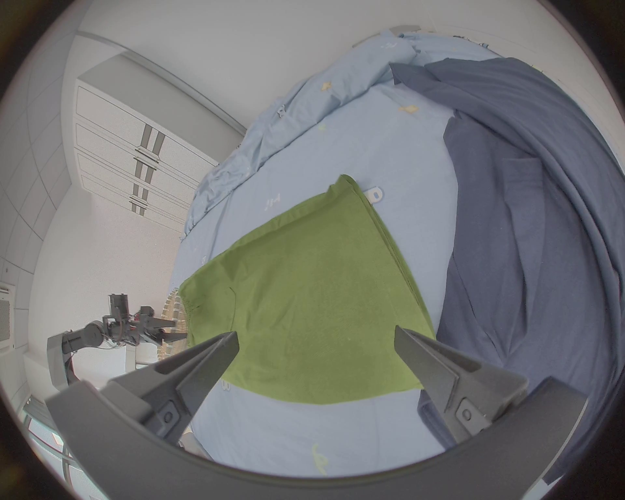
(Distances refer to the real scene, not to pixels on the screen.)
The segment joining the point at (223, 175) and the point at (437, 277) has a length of 80.0 cm.
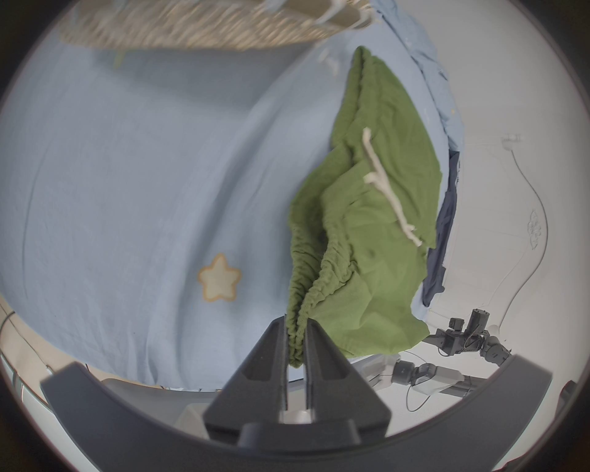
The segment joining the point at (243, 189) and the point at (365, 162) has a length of 11.3 cm.
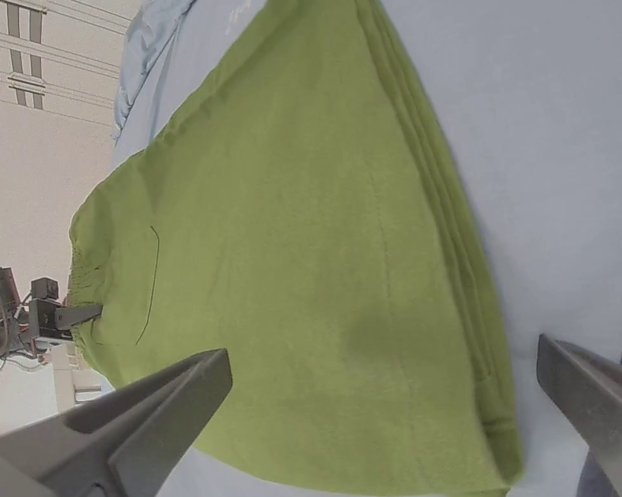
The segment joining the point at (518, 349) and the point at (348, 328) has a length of 5.5 cm.
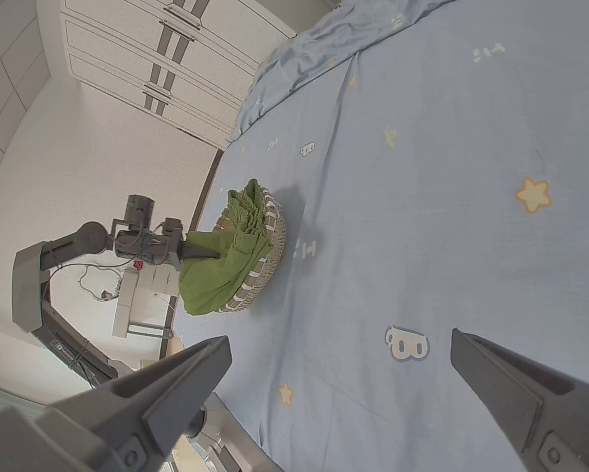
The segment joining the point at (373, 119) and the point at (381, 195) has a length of 16.1 cm.
